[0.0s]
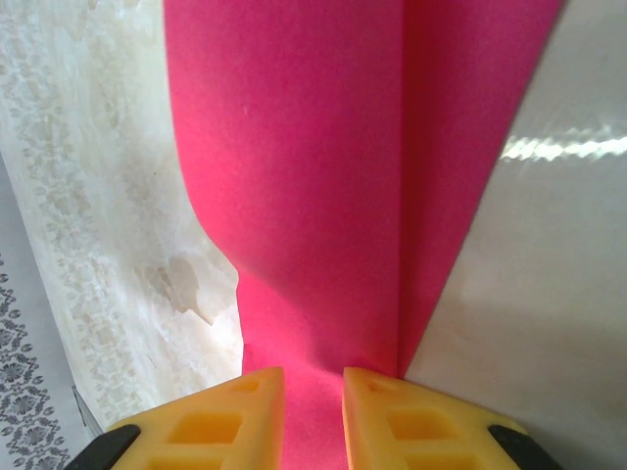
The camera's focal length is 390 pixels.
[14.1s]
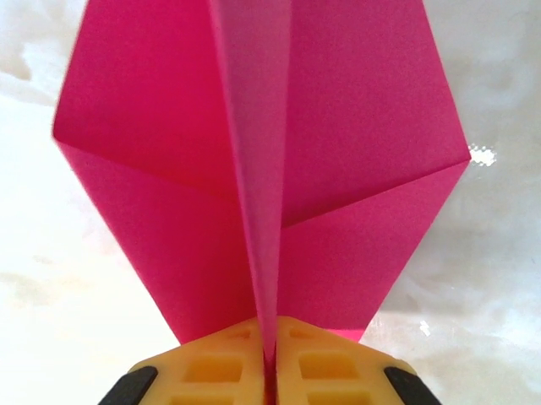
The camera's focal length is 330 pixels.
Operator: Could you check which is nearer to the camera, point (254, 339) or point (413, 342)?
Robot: Point (254, 339)
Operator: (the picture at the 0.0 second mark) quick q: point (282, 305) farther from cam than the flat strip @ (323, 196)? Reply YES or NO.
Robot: YES
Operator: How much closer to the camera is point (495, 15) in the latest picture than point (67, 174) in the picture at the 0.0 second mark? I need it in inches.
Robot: 7.2 inches
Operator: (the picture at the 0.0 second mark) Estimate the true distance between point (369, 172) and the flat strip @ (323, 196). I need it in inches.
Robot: 0.5 inches
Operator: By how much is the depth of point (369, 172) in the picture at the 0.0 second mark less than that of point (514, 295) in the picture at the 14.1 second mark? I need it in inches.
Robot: 0.9 inches
